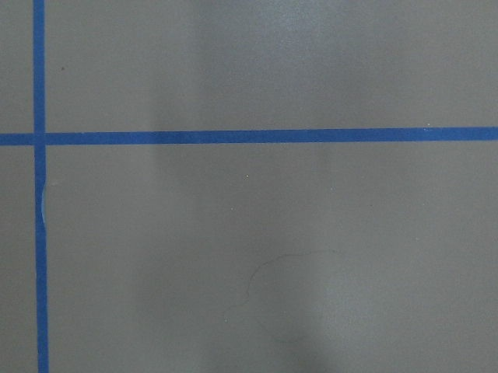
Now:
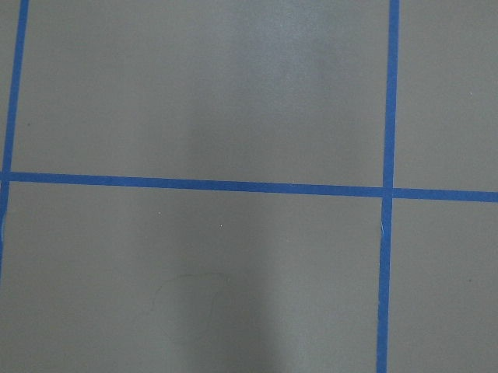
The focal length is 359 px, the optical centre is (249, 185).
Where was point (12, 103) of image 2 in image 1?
[38, 41]
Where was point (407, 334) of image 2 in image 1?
out of view
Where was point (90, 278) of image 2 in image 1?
[162, 265]
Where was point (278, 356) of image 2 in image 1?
[414, 352]
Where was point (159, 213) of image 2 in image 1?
[247, 176]
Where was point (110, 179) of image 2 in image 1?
[178, 136]
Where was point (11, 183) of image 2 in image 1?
[47, 147]
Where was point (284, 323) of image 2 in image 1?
[420, 311]
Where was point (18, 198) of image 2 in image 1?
[58, 167]
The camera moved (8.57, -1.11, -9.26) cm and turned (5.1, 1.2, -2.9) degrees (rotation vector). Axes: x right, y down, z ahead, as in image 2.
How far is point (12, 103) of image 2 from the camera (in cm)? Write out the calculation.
Match in image 1: (38, 41)
Lens distortion: small
Without the rotation = (38, 41) rotated by (-5.1, -1.2, 2.9) degrees = (41, 65)
Disparity in y = 65 - 103 = -38 px
Pixels from centre = 65 - 185 = -120 px
Depth = (focal length * move down - pixels from centre * move ahead) / disparity = (359 * (-1.11) - (-120) * (-9.26)) / (-38) = (-398.49 - 1111.2) / (-38) = -1509.69 / (-38) = 39.7 cm
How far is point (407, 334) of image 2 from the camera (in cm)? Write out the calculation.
Match in image 1: out of view, so can't triangulate
Estimated depth ~ 35.5 cm
